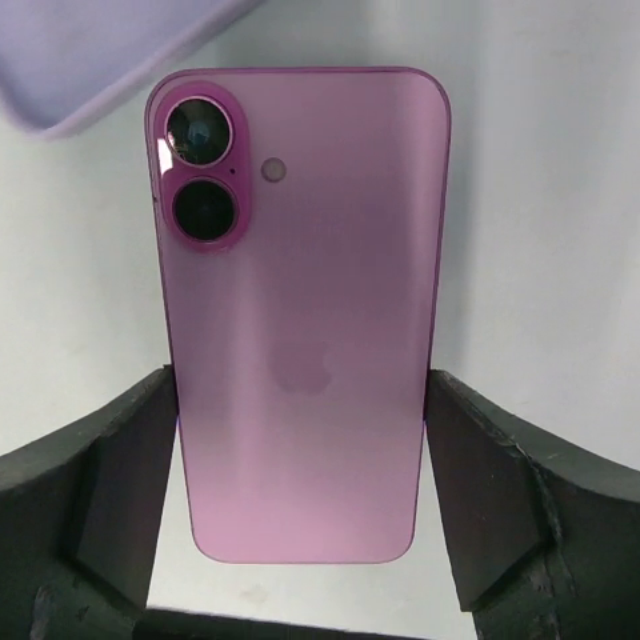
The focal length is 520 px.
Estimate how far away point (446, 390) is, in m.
0.130
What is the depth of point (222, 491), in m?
0.158
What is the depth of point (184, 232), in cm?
12.8
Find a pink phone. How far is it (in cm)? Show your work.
Location: (299, 179)
Edges: (167, 316), (434, 316)
Apparent span = 434 − 167 = 267 px
Physical span ≈ 7.0 cm
Depth = focal length × physical span / apparent span = 520 × 7.0 / 267 = 13.6 cm
